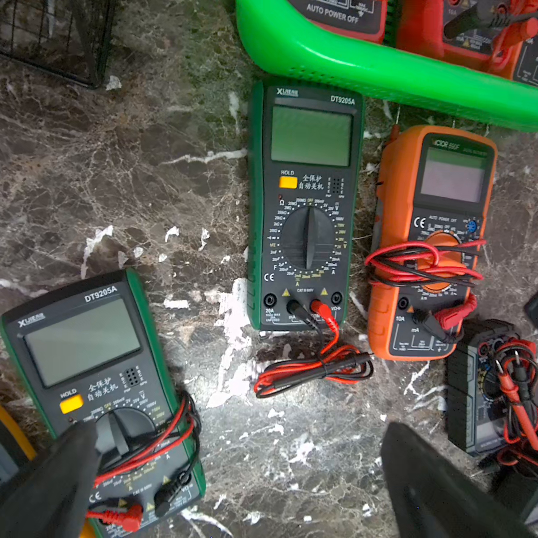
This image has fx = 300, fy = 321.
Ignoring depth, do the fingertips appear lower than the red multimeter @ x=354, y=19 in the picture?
Yes

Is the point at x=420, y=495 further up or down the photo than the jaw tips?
Down

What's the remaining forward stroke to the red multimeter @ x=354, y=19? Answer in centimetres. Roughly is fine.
About 18cm

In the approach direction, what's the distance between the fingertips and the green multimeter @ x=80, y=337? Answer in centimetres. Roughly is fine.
About 9cm

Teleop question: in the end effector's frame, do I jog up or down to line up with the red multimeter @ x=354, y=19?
Up

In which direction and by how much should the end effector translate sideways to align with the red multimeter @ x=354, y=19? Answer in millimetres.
74mm right

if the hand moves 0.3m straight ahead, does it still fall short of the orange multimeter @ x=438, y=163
No

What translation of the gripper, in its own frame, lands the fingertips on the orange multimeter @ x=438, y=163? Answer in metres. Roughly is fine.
0.15m right, then 0.05m up, then 0.17m forward

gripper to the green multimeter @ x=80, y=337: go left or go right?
Left

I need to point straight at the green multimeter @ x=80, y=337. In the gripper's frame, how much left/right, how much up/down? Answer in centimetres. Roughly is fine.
10cm left, then 4cm down

